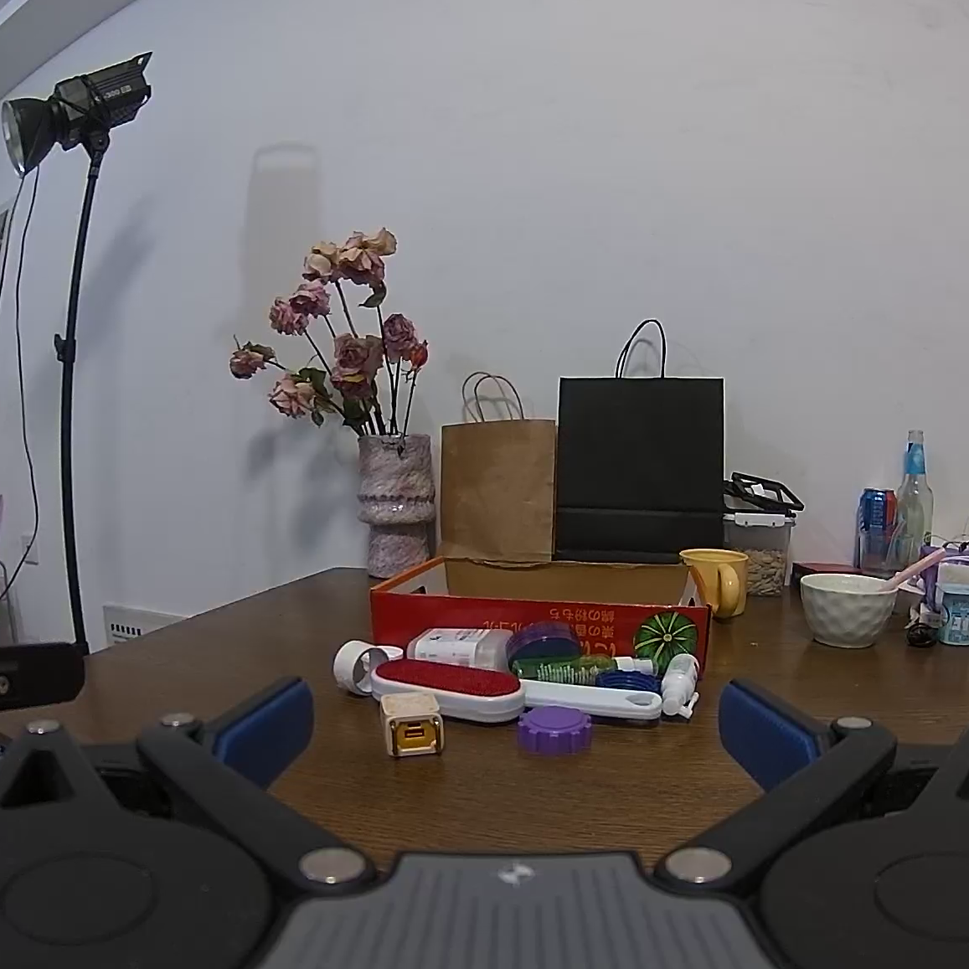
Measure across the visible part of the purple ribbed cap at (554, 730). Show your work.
Physical span ≈ 5.3 cm
Edges: (517, 730), (591, 730)
Apparent span = 591 − 517 = 74 px
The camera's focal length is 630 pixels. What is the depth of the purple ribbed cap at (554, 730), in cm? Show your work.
Depth = focal length × physical span / apparent span = 630 × 5.3 / 74 = 45.1 cm
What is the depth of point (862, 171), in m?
0.848
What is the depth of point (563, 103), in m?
0.962
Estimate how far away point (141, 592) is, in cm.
133.0
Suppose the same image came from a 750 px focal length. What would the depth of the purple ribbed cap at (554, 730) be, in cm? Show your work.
Depth = focal length × physical span / apparent span = 750 × 5.3 / 74 = 53.7 cm
